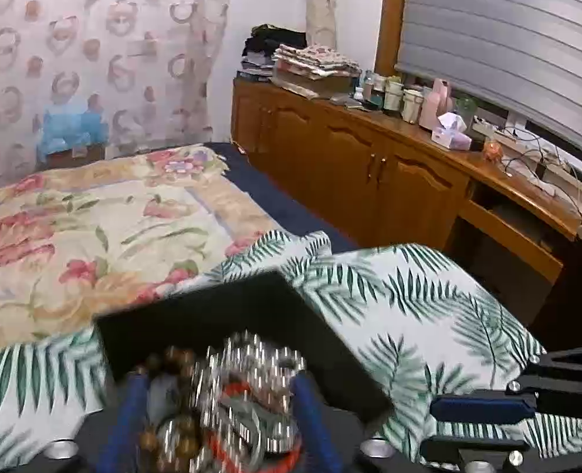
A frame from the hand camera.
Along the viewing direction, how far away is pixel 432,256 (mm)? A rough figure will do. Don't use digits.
Four hundred twenty-three millimetres
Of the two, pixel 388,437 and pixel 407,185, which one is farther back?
Pixel 407,185
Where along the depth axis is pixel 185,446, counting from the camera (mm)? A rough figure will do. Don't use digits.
One hundred sixty-two millimetres
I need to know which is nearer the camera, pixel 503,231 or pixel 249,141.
Pixel 503,231
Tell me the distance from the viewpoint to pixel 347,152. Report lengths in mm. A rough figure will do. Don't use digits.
One thousand five hundred forty-one millimetres
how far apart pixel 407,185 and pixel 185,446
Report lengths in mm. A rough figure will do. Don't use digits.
One thousand three hundred fourteen millimetres
